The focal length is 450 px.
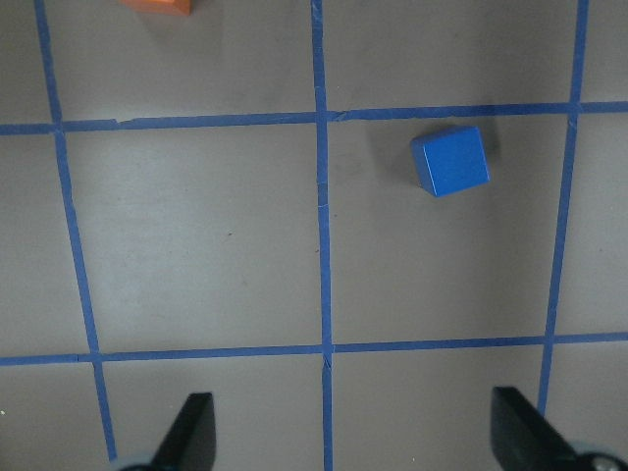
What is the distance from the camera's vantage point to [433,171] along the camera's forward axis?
0.390m

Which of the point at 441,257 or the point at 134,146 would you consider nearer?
the point at 134,146

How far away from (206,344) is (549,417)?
39.3cm

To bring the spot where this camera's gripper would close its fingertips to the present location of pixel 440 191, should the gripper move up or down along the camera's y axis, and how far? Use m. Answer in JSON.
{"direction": "up", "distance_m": 0.095}

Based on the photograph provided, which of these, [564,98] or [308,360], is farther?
[308,360]

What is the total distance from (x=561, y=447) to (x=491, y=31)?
0.392 metres

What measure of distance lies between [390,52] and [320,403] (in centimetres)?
37.1

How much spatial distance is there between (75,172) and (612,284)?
1.821 ft

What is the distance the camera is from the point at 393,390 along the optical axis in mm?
500

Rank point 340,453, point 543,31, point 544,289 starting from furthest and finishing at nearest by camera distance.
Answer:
point 340,453 > point 544,289 > point 543,31

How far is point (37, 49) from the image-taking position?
40.6 centimetres

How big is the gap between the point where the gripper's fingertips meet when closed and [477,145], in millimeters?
290

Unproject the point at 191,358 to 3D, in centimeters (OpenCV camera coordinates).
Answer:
(-13.7, 13.6, 48.7)

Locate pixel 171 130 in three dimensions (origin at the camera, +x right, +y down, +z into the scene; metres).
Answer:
(-0.140, -0.096, 0.426)

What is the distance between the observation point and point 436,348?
19.25 inches

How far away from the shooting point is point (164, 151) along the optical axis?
43.1 centimetres

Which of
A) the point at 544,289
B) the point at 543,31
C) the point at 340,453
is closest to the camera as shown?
the point at 543,31

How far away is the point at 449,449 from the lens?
522mm

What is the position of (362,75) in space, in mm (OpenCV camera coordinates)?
(39, -145, 417)

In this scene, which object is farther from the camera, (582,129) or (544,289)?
(544,289)

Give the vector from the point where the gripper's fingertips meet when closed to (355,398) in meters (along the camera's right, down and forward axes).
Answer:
(0.029, 0.125, 0.343)

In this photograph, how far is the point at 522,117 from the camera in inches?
16.91

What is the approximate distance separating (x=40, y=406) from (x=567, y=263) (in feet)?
1.927

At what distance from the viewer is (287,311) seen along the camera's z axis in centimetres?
47.5

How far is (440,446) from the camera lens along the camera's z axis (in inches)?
20.49

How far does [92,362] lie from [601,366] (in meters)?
0.555

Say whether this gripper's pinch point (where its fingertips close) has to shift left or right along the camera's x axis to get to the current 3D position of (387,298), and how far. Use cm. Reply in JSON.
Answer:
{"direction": "right", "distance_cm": 5.9}
